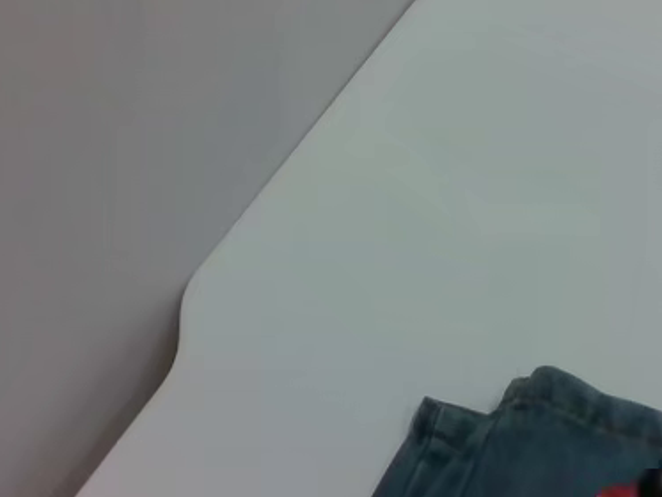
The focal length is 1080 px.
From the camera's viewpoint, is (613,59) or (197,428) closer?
(197,428)

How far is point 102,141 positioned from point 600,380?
23.9cm

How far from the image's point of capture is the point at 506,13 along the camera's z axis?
65.4 cm

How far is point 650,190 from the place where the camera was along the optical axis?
0.550 meters

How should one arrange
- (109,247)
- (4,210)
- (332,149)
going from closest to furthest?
(4,210) < (109,247) < (332,149)

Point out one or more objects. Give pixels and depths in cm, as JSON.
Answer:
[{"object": "flat stitched hem", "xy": [606, 412], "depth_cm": 46.3}, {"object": "pale wall", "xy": [22, 54], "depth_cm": 37.8}, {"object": "rounded notch", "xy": [183, 309], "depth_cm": 52.8}]

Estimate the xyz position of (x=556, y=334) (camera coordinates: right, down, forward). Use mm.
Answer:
(104, 40, 499)

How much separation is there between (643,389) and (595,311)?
0.151 feet

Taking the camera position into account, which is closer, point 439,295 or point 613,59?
point 439,295

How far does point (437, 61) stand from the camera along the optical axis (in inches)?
24.85

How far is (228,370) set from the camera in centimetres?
50.3

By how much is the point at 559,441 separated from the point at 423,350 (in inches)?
3.03

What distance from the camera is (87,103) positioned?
418 mm

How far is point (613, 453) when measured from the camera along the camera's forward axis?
0.450m

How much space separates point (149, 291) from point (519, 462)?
0.185 meters

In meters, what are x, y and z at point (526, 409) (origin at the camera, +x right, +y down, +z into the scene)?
(0.084, 0.069, 0.468)

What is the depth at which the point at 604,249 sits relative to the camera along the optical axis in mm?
529

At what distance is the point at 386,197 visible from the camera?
0.564 metres
